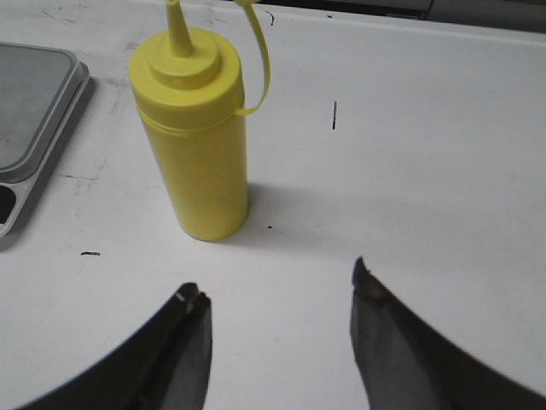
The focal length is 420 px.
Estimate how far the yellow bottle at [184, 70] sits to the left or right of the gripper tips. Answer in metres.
I'd say 0.048m to the left.
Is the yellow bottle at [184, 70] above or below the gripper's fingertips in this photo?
In the photo, the yellow bottle at [184, 70] is above the gripper's fingertips.
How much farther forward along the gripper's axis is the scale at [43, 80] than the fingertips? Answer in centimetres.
30.2cm from the fingertips.
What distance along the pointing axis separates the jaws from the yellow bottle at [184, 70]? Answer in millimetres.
Still 125mm.
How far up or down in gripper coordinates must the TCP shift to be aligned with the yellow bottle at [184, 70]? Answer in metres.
You'd move 0.055m up.
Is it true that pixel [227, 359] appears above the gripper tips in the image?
No.
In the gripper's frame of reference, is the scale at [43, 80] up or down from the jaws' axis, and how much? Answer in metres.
Go 0.033m up.
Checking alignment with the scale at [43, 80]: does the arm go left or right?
Left, no doubt.
